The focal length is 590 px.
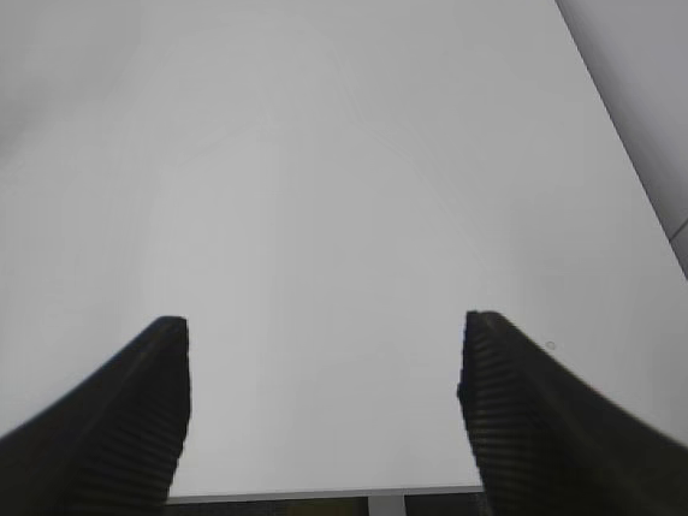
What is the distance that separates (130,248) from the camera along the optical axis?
40.0 centimetres

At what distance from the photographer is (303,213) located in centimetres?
43.0

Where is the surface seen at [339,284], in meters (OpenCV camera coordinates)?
(-0.003, 0.018, 0.400)

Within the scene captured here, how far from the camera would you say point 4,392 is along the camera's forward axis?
0.340m

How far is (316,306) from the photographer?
38.9 centimetres

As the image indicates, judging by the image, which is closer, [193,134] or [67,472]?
[67,472]

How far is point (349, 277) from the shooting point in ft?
1.323

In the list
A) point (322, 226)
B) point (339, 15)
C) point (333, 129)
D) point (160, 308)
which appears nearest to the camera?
point (160, 308)

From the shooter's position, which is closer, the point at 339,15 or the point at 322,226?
the point at 322,226

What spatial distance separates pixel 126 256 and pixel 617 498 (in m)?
0.376

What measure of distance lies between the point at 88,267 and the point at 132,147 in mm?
110

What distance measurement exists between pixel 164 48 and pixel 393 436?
382 mm

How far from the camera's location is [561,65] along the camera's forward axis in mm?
550

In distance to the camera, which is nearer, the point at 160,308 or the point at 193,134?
the point at 160,308

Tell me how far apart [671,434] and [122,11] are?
54.9cm

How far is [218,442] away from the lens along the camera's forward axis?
1.106 feet

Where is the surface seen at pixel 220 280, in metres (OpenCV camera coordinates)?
(-0.082, 0.015, 0.393)

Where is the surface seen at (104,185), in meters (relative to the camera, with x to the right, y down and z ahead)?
(-0.174, -0.053, 0.427)

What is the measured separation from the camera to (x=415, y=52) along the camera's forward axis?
0.543 meters

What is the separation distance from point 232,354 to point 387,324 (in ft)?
0.330

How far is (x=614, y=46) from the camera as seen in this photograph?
53.7cm

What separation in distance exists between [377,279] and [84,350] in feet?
0.620

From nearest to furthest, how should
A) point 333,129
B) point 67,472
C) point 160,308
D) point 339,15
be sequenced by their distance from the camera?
point 67,472, point 160,308, point 333,129, point 339,15
